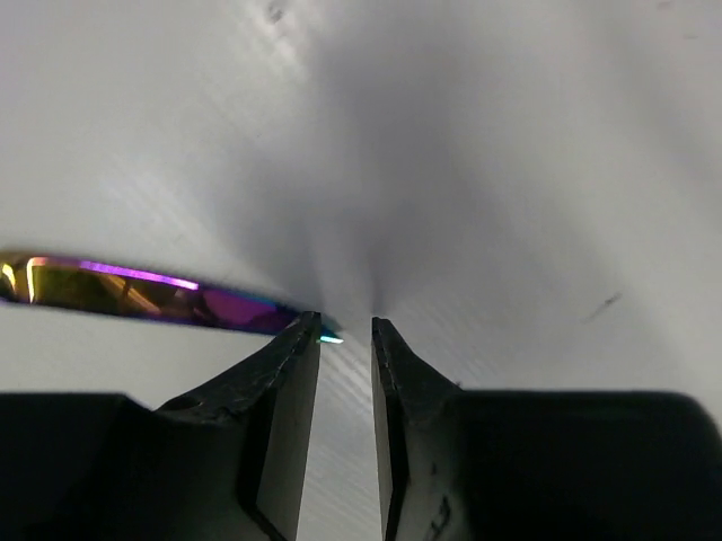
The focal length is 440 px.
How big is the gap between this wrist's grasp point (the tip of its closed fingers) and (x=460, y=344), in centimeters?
4.6

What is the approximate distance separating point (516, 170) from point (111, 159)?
12.5cm

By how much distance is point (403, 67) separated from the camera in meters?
0.12

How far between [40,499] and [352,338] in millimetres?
134

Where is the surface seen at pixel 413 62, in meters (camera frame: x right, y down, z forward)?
(0.015, -0.060, 0.124)

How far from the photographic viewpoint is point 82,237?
5.76 inches

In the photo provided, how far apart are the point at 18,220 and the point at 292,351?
0.357 ft

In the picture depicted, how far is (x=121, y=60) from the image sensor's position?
4.88 inches

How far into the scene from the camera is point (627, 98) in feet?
0.42

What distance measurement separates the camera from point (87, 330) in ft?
0.53

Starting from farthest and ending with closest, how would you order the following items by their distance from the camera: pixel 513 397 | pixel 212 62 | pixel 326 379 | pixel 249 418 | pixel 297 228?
pixel 326 379
pixel 297 228
pixel 212 62
pixel 249 418
pixel 513 397

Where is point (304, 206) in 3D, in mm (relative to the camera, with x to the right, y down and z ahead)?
(-18, -22, 142)

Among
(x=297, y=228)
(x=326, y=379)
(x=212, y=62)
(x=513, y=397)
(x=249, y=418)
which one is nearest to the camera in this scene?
(x=513, y=397)

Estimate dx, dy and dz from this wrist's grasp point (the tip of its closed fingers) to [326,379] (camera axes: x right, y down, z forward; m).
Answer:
(-0.007, 0.024, 0.021)

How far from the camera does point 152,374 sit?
0.17 m

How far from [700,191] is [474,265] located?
74mm

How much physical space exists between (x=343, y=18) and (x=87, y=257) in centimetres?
11.3

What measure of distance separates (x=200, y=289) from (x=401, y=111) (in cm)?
8.9

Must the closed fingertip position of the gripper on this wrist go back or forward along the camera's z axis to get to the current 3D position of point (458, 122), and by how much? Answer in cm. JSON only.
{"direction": "back", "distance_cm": 1.9}

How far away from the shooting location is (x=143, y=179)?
138 millimetres

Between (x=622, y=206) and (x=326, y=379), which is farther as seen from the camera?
(x=326, y=379)

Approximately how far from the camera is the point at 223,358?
0.17 metres

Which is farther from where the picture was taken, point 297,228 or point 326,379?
point 326,379

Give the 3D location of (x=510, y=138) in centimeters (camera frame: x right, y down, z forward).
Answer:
(4.5, -4.1, 13.2)

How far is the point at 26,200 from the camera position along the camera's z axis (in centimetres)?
14.1

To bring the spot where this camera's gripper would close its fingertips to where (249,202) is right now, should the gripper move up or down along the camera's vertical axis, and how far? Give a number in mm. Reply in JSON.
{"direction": "up", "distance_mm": 40}

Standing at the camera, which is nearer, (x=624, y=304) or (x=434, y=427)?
(x=434, y=427)
